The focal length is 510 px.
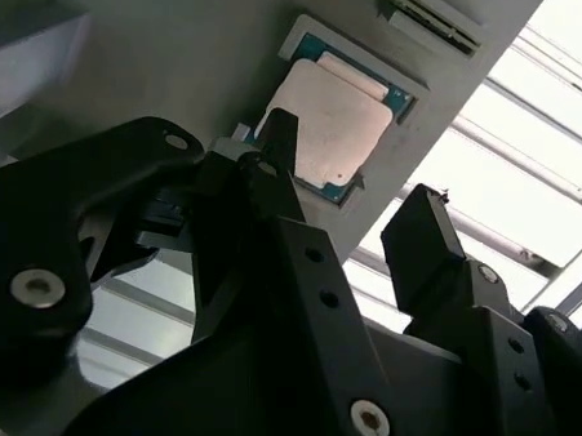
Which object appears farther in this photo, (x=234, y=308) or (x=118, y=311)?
(x=118, y=311)

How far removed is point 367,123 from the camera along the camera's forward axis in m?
0.19

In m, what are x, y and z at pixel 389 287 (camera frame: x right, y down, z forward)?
(0.050, 0.035, 0.259)

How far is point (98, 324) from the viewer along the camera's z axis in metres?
0.28

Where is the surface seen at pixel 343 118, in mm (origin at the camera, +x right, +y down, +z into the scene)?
(20, -38, 192)

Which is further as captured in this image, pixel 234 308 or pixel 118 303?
pixel 118 303

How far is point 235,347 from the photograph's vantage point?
0.248 ft

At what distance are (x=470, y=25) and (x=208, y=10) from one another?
9.5cm

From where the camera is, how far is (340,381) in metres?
0.07

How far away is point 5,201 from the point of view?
2.97 inches

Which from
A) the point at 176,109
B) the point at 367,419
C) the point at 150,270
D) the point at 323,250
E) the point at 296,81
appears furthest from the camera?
the point at 150,270

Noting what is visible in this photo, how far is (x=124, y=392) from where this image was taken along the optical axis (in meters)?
0.06

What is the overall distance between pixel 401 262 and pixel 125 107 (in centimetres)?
13.4

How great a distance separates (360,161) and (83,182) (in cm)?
13.1

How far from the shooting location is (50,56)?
179 millimetres

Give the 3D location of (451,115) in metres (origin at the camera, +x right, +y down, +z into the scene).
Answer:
(0.066, -0.042, 0.204)

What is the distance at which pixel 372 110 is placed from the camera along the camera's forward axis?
19.0 centimetres

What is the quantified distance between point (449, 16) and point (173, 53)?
4.09 inches

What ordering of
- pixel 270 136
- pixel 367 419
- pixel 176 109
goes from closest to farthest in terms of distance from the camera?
pixel 367 419, pixel 270 136, pixel 176 109

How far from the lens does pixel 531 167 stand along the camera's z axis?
22.1 cm

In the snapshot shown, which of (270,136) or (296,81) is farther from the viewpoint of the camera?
(296,81)

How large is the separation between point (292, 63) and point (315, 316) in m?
0.14

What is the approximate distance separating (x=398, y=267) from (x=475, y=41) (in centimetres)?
8.4
